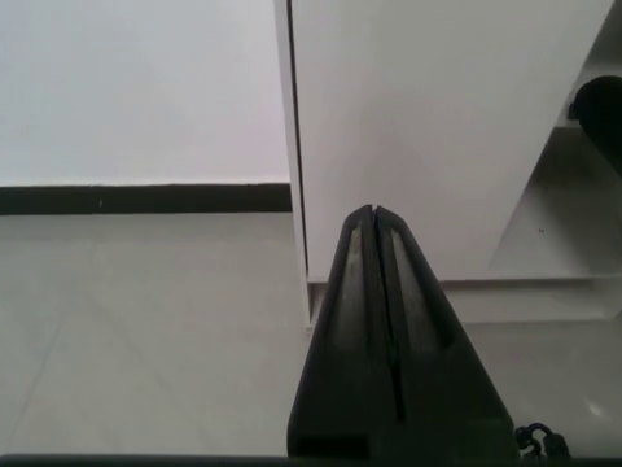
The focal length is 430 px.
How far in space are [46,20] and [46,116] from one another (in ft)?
0.421

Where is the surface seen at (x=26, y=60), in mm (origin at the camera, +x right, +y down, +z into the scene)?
(-335, -205, 520)

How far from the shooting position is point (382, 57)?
27.9 cm

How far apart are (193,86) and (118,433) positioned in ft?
1.392

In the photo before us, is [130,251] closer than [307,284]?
No

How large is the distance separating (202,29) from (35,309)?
436 millimetres

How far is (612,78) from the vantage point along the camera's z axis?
0.342 meters

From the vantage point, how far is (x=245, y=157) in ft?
1.998

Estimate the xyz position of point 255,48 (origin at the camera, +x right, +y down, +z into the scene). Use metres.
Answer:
(-0.063, -0.216, 0.499)

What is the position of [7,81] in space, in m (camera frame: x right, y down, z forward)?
(-0.370, -0.186, 0.539)

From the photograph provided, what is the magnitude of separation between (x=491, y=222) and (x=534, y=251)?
0.467 ft

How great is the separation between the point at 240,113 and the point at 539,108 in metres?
0.371

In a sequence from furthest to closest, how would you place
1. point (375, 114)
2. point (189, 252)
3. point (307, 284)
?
point (189, 252) > point (307, 284) > point (375, 114)

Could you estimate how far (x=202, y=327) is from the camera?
0.573 meters

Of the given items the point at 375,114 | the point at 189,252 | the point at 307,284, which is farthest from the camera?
the point at 189,252

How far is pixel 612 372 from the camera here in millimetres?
519

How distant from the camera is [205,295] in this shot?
23.61 inches

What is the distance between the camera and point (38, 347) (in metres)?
0.567

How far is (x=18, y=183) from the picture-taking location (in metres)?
0.648

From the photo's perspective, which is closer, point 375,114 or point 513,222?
point 375,114

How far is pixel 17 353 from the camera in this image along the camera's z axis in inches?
22.20

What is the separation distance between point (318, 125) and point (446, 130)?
0.099 m
